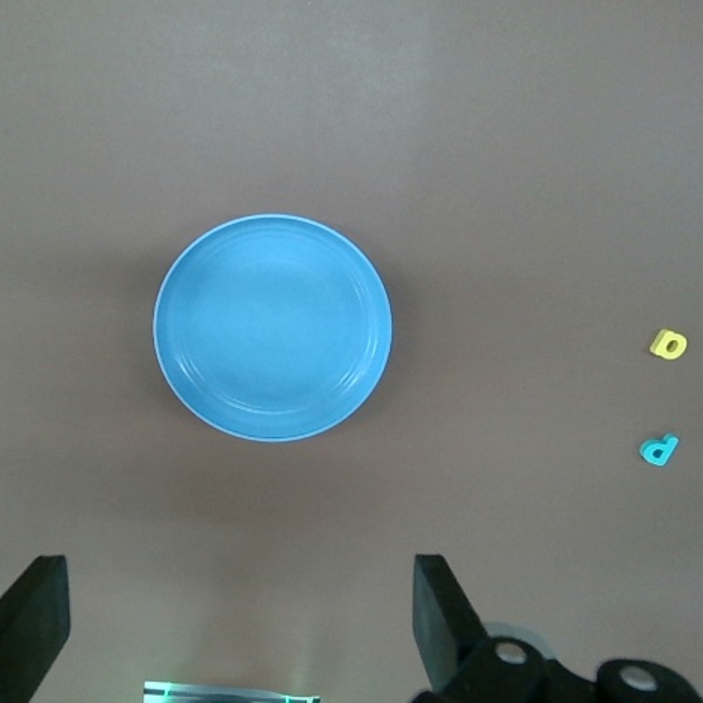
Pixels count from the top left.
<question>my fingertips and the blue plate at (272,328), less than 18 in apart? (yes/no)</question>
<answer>yes</answer>
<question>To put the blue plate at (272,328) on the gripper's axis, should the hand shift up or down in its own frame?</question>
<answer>up</answer>
